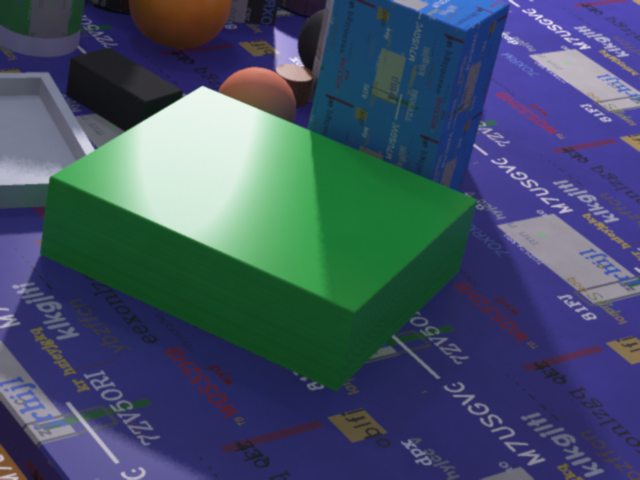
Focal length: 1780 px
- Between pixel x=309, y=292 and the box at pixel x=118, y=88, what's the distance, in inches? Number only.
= 11.7
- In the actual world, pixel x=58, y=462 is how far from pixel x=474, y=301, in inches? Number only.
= 12.8
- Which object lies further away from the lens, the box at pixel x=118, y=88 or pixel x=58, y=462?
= box at pixel x=118, y=88
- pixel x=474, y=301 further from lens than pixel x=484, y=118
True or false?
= false
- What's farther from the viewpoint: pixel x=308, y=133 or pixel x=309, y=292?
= pixel x=308, y=133
